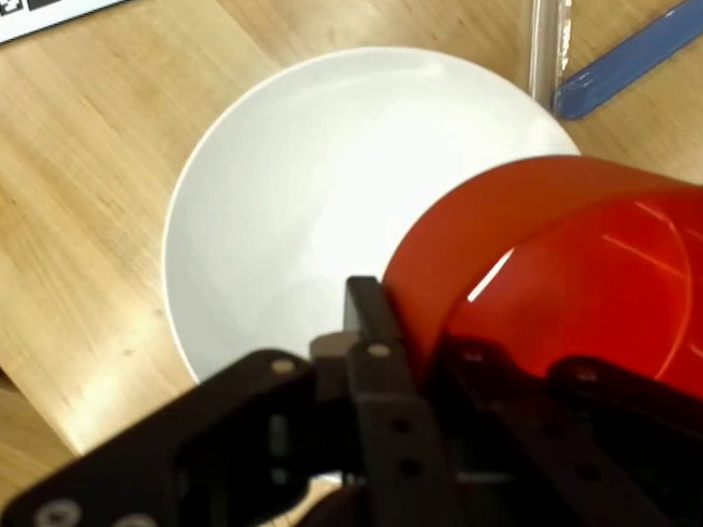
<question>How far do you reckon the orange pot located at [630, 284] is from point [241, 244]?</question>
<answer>0.172 metres</answer>
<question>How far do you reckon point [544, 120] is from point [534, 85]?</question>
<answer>0.063 metres</answer>
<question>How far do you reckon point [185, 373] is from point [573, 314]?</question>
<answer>0.234 metres</answer>
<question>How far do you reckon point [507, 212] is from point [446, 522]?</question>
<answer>0.079 metres</answer>
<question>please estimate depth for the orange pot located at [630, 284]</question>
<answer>0.188 metres</answer>
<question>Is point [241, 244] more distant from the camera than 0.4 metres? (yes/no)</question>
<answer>no</answer>
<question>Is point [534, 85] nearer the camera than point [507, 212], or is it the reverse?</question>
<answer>point [507, 212]</answer>
